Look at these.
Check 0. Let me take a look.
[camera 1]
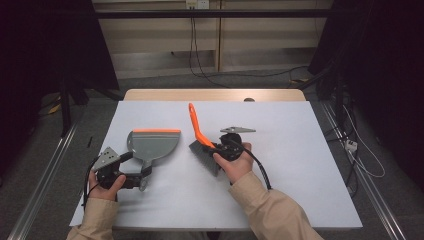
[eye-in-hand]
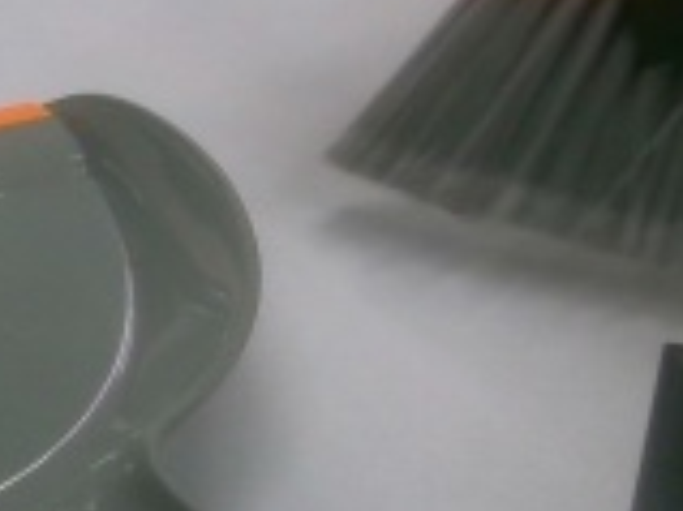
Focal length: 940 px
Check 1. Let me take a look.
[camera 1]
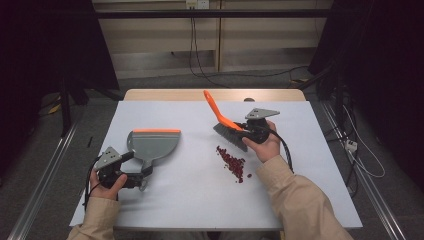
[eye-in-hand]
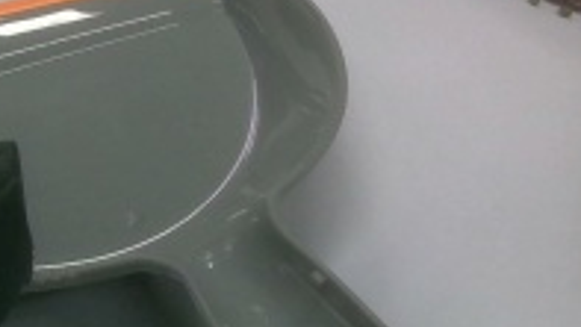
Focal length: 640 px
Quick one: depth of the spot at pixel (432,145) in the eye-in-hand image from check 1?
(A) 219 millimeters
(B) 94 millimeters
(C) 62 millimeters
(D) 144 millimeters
(A)
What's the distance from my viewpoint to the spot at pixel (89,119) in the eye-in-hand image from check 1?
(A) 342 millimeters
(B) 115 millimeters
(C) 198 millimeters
(C)
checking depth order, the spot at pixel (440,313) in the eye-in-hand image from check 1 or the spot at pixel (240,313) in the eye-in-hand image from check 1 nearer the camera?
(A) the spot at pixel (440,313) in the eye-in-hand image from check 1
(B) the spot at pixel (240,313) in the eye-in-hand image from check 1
(B)
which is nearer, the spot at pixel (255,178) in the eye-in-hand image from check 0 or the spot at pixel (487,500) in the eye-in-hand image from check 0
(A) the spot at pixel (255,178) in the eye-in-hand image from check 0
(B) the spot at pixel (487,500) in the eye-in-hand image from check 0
(B)
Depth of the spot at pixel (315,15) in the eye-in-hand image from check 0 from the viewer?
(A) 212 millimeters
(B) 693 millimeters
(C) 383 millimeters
(C)
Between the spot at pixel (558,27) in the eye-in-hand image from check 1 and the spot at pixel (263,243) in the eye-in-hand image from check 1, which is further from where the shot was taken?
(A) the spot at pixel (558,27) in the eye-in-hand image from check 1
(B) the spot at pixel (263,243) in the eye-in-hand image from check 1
(A)
